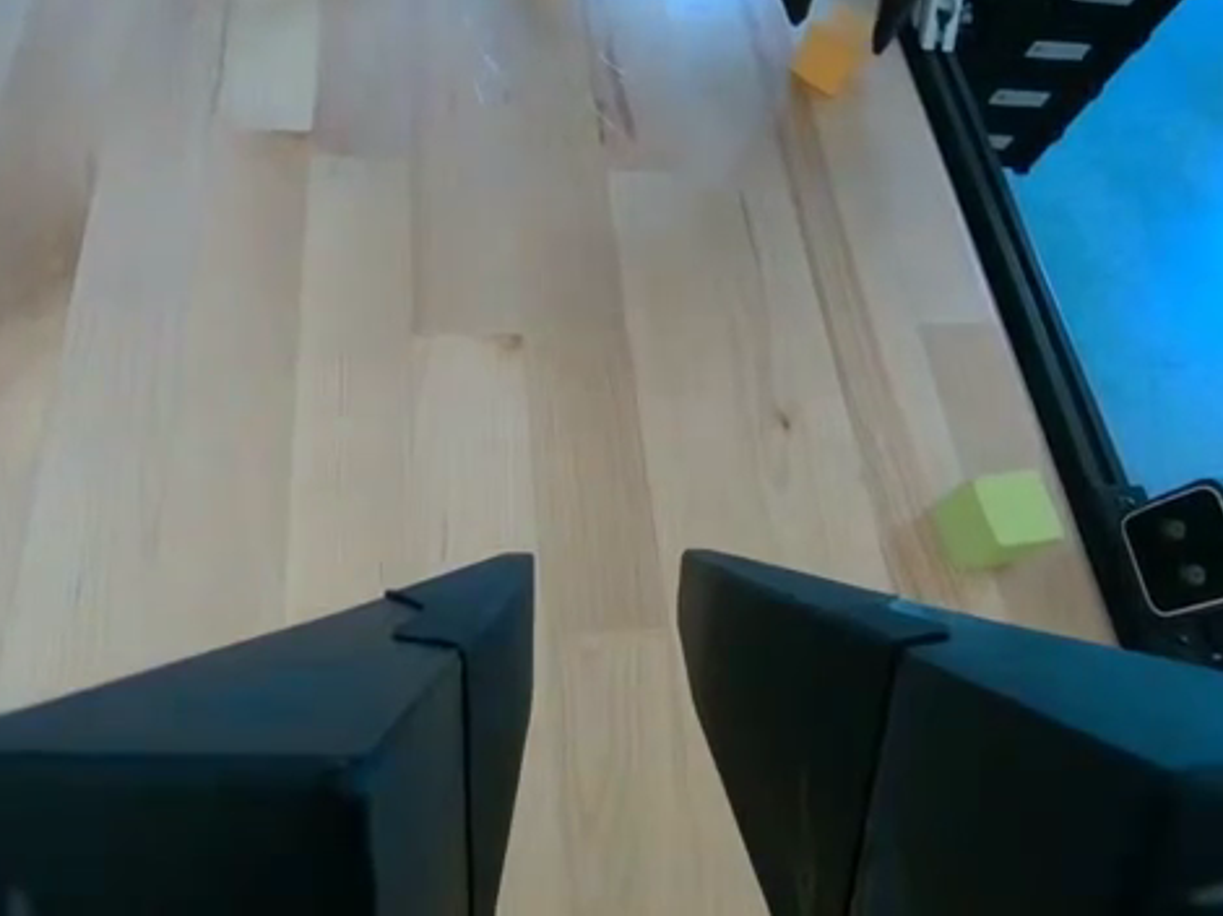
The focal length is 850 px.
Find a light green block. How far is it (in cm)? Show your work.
Location: (997, 521)
Edge pixels: (979, 477), (1013, 562)
Apparent size = √((1013 − 979)² + (562 − 477)²) = 92 px
Physical size ≈ 3.6 cm
Distance = focal length × physical size / apparent size = 850 × 3.6 / 92 = 33.3 cm
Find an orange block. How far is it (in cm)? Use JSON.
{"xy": [836, 48], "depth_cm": 45.1}
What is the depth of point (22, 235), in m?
0.357
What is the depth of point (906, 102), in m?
0.476
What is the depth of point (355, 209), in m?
0.388
